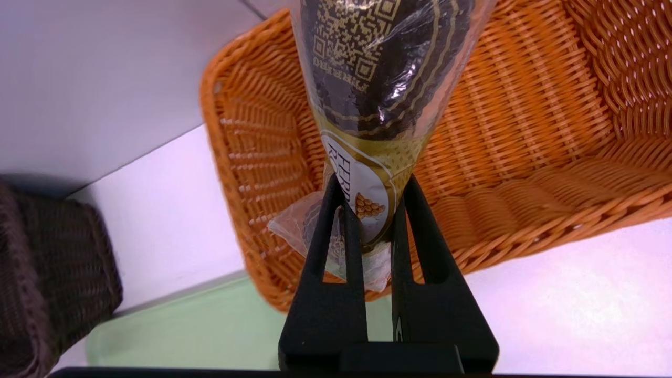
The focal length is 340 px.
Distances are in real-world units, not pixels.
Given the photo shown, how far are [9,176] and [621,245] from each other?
1.809 ft

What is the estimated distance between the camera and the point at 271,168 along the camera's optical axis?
0.924 ft

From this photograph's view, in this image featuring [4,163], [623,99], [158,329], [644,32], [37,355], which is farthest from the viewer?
[158,329]

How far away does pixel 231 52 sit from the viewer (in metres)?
0.256

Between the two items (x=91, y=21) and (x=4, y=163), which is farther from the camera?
(x=4, y=163)

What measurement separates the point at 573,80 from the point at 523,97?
0.034 m

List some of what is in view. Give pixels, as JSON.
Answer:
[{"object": "wrapped food", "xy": [383, 69]}]

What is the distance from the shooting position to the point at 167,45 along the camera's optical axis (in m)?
0.244

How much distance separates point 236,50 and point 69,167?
26.3 cm

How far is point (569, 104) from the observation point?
244 mm

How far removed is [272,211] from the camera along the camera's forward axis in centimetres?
26.4

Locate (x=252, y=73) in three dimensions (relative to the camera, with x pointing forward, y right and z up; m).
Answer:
(0.270, -0.068, 0.094)

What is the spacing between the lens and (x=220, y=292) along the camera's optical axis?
351 millimetres

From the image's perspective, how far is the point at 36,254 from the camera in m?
0.316

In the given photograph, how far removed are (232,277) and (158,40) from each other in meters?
0.224

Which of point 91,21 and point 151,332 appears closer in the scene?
point 91,21

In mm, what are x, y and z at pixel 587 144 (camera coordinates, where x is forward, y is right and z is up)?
(237, 175, 33)

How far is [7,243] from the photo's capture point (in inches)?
12.14
